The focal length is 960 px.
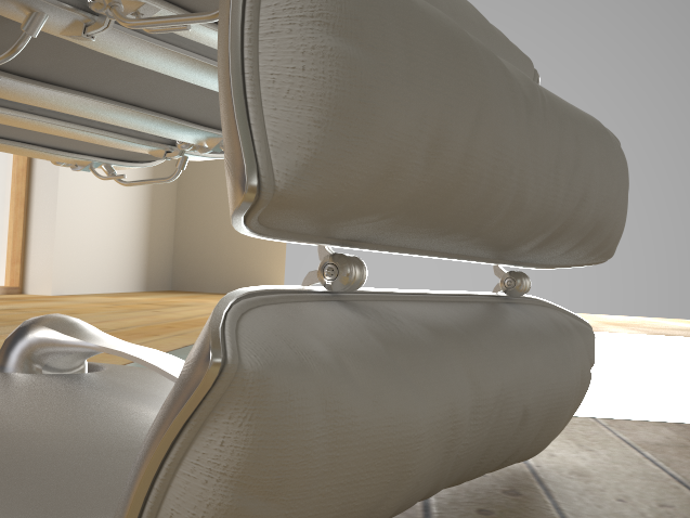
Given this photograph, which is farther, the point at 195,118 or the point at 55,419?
the point at 195,118

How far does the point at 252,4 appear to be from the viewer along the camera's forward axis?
371mm

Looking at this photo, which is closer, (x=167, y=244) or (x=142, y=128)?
(x=142, y=128)

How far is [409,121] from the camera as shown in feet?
1.34

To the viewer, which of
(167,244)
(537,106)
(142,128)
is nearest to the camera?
(537,106)

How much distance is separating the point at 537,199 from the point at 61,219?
393cm

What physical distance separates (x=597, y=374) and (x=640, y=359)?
51cm

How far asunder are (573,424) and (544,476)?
1.07 feet

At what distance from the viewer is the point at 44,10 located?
0.57 metres

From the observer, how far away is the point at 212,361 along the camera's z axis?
0.36m

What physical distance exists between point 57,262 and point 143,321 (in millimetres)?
1753

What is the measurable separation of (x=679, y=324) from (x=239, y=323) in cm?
493

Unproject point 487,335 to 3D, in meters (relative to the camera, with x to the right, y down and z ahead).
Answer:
(0.09, 0.05, 0.62)

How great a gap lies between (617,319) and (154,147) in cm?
480

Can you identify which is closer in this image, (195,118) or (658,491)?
(658,491)

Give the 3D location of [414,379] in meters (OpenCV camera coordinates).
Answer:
(0.04, 0.06, 0.49)

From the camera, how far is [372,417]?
0.44 metres

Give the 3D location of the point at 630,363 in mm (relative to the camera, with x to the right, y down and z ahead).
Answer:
(618, 226, 2061)

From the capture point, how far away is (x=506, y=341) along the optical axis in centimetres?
64

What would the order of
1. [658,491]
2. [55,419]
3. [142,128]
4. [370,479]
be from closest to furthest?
[370,479], [55,419], [658,491], [142,128]

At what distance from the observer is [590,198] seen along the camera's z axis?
668mm

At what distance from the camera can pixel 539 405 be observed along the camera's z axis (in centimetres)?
67

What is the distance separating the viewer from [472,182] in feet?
1.57
